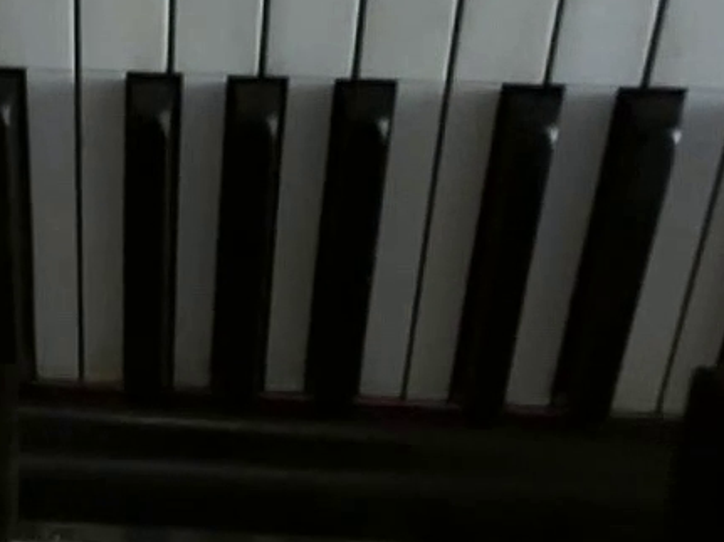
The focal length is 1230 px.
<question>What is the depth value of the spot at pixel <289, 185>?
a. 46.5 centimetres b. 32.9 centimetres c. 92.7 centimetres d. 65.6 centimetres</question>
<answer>b</answer>
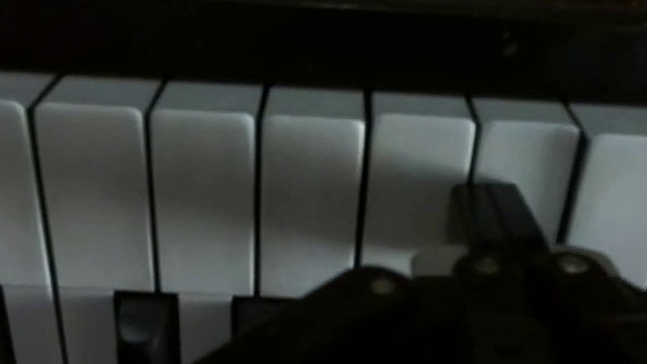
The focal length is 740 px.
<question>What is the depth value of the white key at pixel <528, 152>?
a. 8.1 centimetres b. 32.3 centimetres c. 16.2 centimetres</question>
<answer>c</answer>
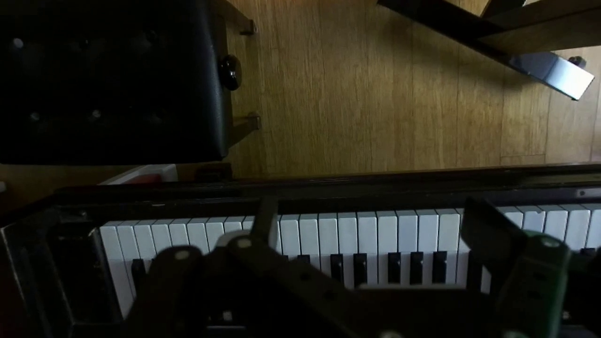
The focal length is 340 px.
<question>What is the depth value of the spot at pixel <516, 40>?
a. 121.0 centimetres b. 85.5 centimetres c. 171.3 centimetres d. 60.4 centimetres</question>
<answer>b</answer>
